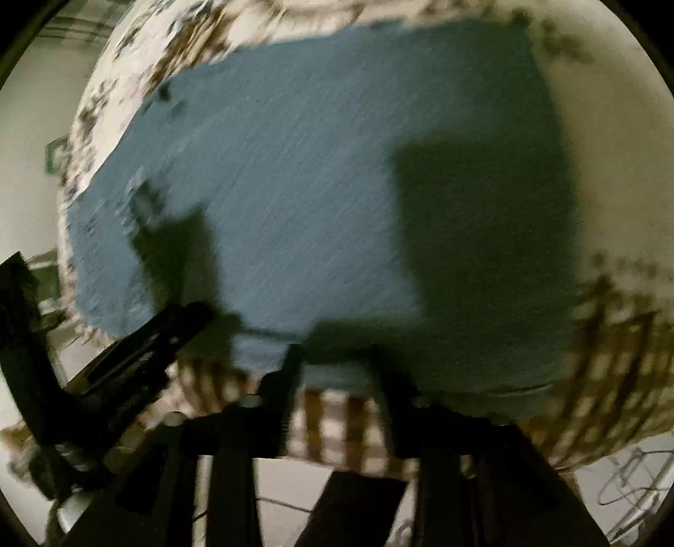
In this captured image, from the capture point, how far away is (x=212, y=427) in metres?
0.072

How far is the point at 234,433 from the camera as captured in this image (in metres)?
0.065

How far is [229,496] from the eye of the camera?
0.044 metres
